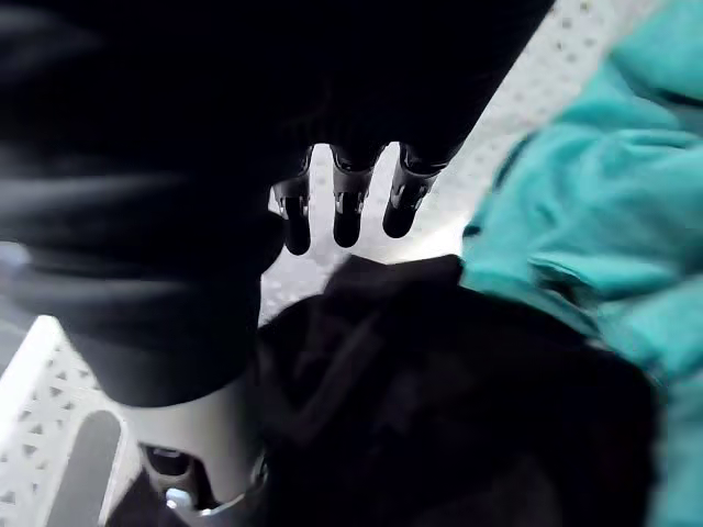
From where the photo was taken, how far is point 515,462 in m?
0.12

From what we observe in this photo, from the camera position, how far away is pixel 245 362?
69 mm

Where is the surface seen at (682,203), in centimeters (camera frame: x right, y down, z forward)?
(13.3, -2.9, 12.6)

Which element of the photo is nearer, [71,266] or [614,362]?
[71,266]

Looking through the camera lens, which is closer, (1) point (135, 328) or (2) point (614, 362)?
(1) point (135, 328)

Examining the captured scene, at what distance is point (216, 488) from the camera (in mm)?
76

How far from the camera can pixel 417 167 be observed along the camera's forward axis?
11.2 centimetres

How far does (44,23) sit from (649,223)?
186mm

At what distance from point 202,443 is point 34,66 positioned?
0.222 ft

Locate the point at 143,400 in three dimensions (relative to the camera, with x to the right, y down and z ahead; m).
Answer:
(-0.037, 0.023, 0.063)

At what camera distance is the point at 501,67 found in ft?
0.20

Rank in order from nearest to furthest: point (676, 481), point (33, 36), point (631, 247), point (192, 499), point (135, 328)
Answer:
point (33, 36) < point (135, 328) < point (192, 499) < point (676, 481) < point (631, 247)

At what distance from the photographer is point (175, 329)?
5.5 centimetres

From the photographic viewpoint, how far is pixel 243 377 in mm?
70

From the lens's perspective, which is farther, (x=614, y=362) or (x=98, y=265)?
(x=614, y=362)

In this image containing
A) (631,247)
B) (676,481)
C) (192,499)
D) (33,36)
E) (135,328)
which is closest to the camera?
(33,36)

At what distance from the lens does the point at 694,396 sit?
116 mm

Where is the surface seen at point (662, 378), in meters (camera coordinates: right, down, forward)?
(0.128, 0.040, 0.129)

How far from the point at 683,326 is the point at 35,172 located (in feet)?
0.62

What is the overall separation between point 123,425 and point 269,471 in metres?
0.15

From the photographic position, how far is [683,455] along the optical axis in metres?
0.11

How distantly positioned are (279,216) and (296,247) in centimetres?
9.7
